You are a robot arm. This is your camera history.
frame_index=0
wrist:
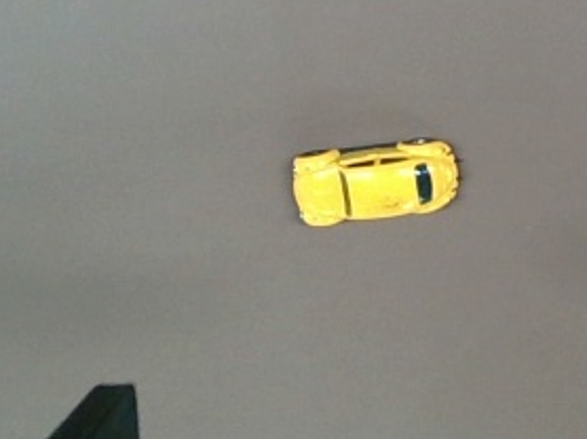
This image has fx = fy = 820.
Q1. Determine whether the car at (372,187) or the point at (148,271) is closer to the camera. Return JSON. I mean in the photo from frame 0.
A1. {"answer": "car at (372,187)"}

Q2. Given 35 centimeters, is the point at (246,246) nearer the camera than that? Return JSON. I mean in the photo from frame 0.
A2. {"answer": false}

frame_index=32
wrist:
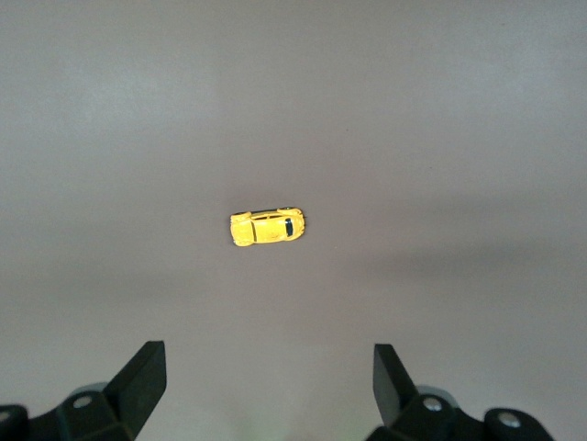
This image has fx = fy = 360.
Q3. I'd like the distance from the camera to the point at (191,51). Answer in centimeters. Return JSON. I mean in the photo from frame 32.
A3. {"answer_cm": 47.3}

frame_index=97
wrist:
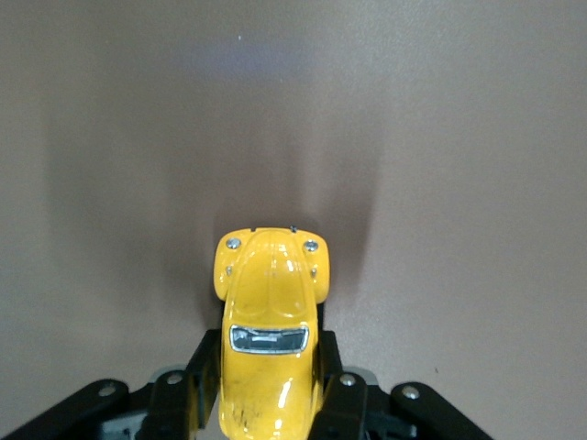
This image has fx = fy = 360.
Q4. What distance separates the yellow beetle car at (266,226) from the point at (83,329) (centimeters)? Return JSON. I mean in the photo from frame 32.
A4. {"answer_cm": 36.2}

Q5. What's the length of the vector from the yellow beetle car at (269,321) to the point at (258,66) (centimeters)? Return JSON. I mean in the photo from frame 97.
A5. {"answer_cm": 10.1}

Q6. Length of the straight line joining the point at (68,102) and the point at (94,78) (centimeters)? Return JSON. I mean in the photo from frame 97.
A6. {"answer_cm": 1.5}

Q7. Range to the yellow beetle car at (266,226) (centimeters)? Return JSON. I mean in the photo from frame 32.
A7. {"answer_cm": 49.5}

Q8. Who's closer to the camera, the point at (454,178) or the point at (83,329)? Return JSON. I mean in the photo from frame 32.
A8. {"answer": "point at (454,178)"}

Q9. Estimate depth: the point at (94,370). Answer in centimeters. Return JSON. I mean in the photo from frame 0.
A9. {"answer_cm": 63.0}

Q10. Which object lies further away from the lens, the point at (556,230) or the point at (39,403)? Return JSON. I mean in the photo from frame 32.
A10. {"answer": "point at (39,403)"}

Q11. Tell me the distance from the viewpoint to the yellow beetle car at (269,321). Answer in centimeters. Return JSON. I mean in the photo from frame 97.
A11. {"answer_cm": 13.5}

